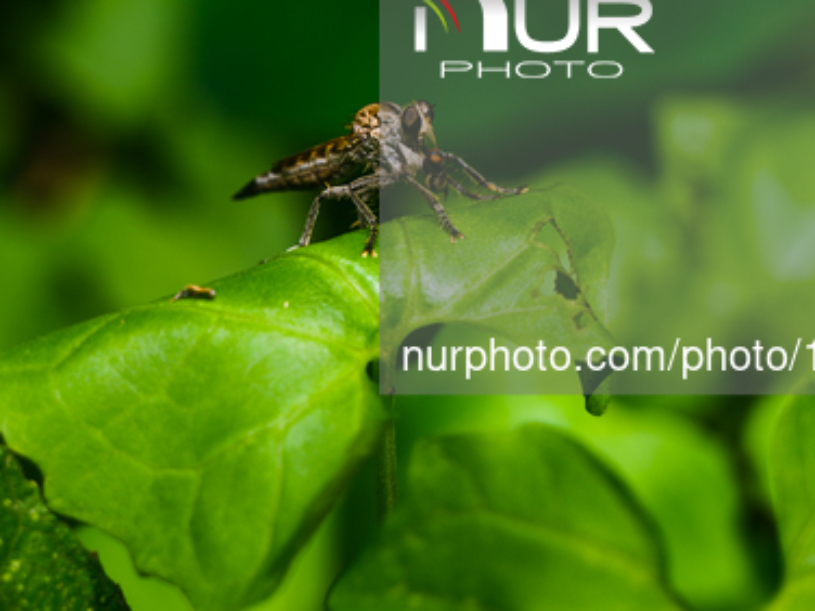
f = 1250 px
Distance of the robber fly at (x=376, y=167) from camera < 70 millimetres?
no
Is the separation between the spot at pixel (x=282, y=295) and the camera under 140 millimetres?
yes
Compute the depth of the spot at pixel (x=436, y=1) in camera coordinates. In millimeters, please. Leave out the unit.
102
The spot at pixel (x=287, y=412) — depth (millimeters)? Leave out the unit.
77
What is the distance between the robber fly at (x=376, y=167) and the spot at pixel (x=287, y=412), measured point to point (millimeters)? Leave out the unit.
26
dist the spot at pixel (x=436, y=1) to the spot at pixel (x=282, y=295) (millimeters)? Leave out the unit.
32
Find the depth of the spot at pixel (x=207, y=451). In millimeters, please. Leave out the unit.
79
